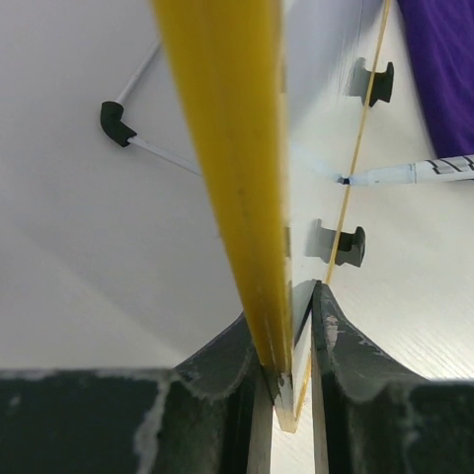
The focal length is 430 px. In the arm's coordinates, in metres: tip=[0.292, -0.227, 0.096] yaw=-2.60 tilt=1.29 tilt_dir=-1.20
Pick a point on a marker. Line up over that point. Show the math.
Marker: at (472, 167)
Spot straight below the gripper: (205, 329)
Gap right in the image ≈ 0.072 m
Gap up in the image ≈ 0.056 m
Image right, in the arm's axes = (cos(yaw), sin(yaw)) = (cos(-2.60), sin(-2.60)) = (-0.857, -0.516)
Image up, in the arm's axes = (-sin(yaw), cos(yaw)) = (0.516, -0.857)
Move = gap right * image right + gap up * image up = 0.072 * (-0.857, -0.516) + 0.056 * (0.516, -0.857) = (-0.033, -0.085) m
Goal = tip + move = (0.292, -0.227) + (-0.033, -0.085) = (0.259, -0.312) m
Length of the move = sqrt((-0.033)^2 + (-0.085)^2) = 0.091 m
Lined up to begin with (within 0.02 m)? 0.091 >= 0.02, so no
